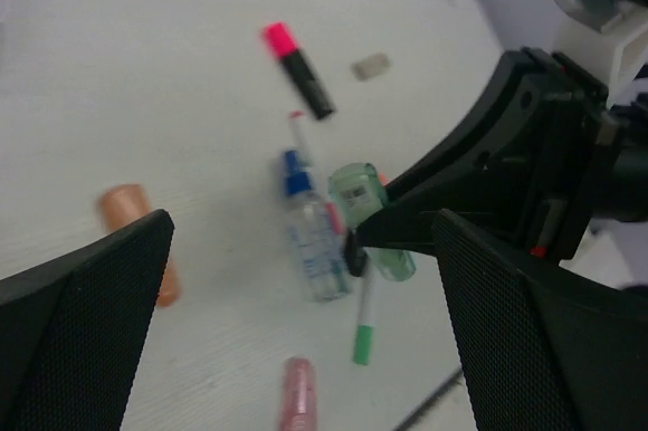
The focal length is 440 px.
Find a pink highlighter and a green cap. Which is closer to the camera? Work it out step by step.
Pink highlighter: at (299, 383), depth ≈ 31.9 cm
Green cap: at (364, 333), depth ≈ 37.0 cm
Depths: 31.9 < 37.0
Answer: pink highlighter
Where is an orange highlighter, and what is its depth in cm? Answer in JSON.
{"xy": [124, 204], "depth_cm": 28.8}
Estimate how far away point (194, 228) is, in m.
0.32
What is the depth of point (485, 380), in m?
0.11
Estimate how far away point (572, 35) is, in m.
0.20
